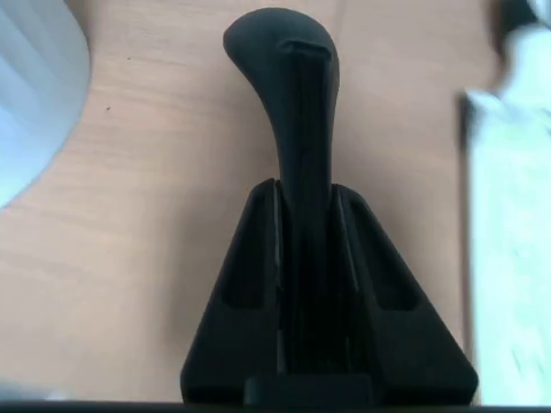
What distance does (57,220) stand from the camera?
18.9cm

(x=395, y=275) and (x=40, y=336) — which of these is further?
(x=40, y=336)

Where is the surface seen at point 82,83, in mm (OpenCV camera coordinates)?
(-103, -66, 200)

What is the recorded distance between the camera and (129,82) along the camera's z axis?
0.707 ft

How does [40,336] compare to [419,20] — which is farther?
[419,20]

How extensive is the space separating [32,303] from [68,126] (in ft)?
0.29

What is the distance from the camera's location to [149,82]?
218 millimetres

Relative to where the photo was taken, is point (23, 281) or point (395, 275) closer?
point (395, 275)

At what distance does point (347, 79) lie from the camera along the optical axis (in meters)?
0.23

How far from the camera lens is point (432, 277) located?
0.18 metres

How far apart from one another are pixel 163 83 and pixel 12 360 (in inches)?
6.22

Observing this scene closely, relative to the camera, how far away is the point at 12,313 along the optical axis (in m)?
0.17

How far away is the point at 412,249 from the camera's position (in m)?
0.19

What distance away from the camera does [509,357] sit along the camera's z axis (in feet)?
0.54

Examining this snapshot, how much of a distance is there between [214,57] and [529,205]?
192 millimetres

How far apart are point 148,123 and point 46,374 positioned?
13.2cm

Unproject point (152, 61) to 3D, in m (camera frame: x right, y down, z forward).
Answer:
(-0.072, -0.085, 0.221)
